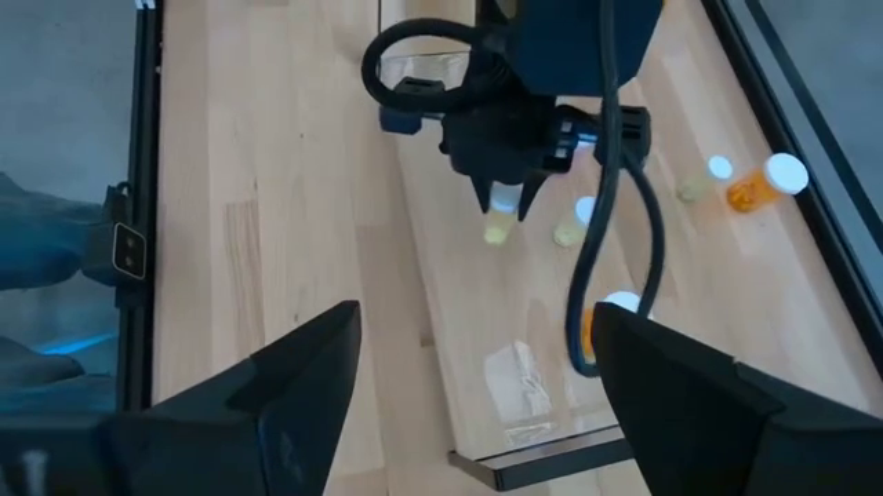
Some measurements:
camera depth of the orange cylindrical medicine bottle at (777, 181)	46.7 cm
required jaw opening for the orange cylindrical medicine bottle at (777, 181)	3.8 cm
